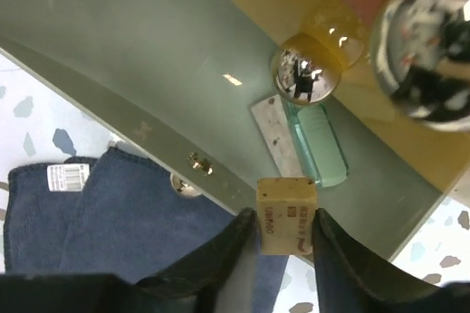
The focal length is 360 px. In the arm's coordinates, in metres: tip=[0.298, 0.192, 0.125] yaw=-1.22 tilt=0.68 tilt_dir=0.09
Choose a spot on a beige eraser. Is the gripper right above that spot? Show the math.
Beige eraser: at (287, 213)
Where the gripper would land: (282, 216)
Offset right in the image ≈ -0.001 m
Offset up in the image ≈ 0.007 m
Image right, in the arm's axes = (cos(yaw), sin(yaw)) = (cos(-1.22), sin(-1.22)) = (0.344, -0.939)
Image up, in the arm's axes = (-sin(yaw), cos(yaw)) = (0.939, 0.344)
Move = offset right × image right + offset up × image up = -0.001 × (0.344, -0.939) + 0.007 × (0.939, 0.344) = (0.006, 0.003) m
New position = tip + move = (0.298, 0.192) + (0.006, 0.003) = (0.304, 0.195) m
Distance to move = √(0.006² + 0.003²) = 0.007 m
Lined up (within 0.02 m)? 0.007 < 0.02, so yes
